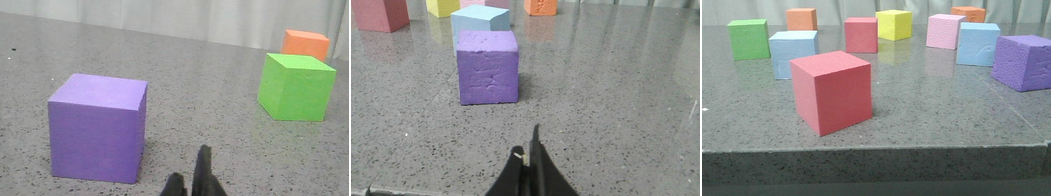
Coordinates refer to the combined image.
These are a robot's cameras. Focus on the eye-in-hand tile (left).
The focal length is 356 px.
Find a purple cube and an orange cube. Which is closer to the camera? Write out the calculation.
Purple cube: pixel (98, 127), depth ≈ 24.4 cm
Orange cube: pixel (305, 44), depth ≈ 57.5 cm
Depths: 24.4 < 57.5
Answer: purple cube
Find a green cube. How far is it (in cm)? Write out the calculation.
Pixel: (296, 86)
Opposite edges: (260, 82), (329, 94)
Apparent size = sqrt((329 - 260)^2 + (94 - 82)^2) = 70 px
Physical size ≈ 8.2 cm
Depth = focal length * physical size / apparent size = 356 * 8.2 / 70 = 41.7 cm
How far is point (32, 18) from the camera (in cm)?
74.3
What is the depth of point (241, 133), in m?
0.362
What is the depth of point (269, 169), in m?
0.304
